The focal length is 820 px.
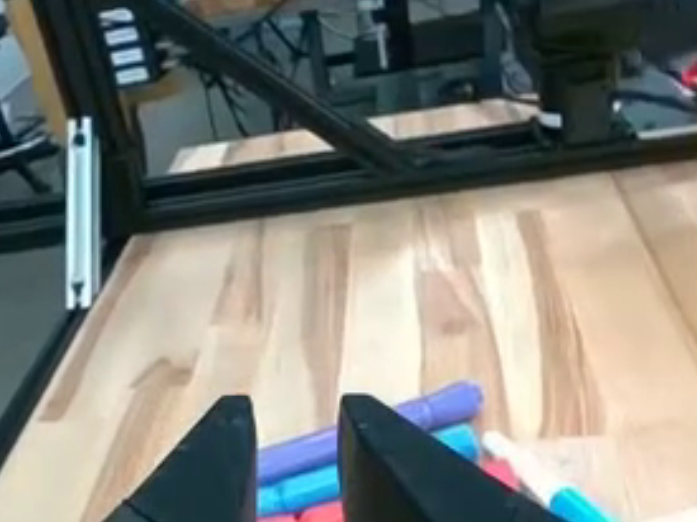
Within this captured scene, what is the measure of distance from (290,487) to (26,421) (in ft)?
0.634

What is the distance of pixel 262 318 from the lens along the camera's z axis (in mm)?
533

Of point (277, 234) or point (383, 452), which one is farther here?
point (277, 234)

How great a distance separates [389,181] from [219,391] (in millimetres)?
251

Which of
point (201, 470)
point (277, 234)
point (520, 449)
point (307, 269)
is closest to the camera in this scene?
point (201, 470)

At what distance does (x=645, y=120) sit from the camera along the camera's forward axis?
65.0cm

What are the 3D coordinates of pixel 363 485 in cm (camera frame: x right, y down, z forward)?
(0.2, 2.6, 9.5)

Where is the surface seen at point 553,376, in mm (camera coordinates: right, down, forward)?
(104, 60, 441)

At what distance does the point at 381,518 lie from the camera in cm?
8.9

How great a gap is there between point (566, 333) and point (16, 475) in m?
0.313

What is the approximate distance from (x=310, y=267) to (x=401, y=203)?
0.103m

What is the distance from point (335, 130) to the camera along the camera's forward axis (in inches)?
25.32

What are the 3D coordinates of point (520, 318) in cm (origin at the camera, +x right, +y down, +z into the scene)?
(9.7, 3.3, 49.1)

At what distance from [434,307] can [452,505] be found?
0.442 metres

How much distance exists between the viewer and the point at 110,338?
21.23 inches

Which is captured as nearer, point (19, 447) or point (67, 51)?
point (19, 447)

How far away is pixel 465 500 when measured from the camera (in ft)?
0.253

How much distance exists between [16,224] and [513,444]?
1.630ft

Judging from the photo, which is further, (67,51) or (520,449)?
(67,51)

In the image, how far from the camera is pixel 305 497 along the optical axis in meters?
0.369

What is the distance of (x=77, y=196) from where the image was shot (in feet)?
2.003

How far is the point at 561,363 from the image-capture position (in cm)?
45.0

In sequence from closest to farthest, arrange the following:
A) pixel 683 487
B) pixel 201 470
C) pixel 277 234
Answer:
1. pixel 201 470
2. pixel 683 487
3. pixel 277 234
